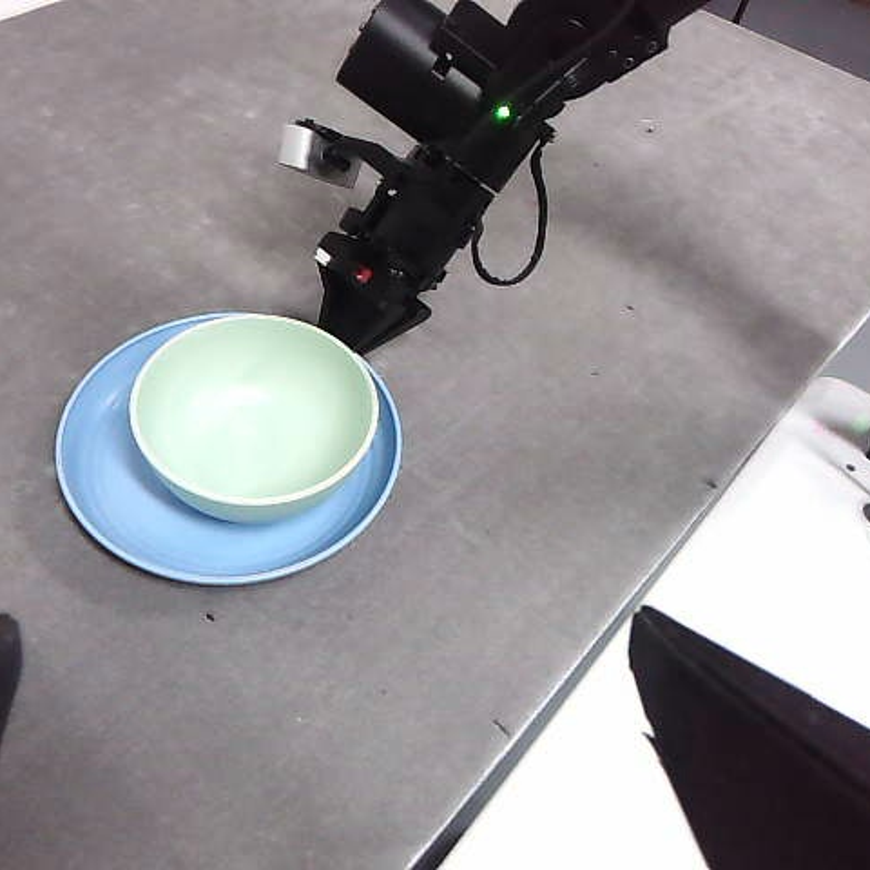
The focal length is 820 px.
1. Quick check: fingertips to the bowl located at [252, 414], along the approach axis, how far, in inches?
15.1
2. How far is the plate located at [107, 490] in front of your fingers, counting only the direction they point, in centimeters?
32.8
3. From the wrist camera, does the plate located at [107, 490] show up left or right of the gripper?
left
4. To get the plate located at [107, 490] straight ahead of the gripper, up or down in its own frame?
down
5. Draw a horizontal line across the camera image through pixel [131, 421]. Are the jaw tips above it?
no
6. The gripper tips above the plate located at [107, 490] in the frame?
no
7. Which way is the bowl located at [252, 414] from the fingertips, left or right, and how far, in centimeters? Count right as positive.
-4.9
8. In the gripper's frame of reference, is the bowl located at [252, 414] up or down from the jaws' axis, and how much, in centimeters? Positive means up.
-9.7
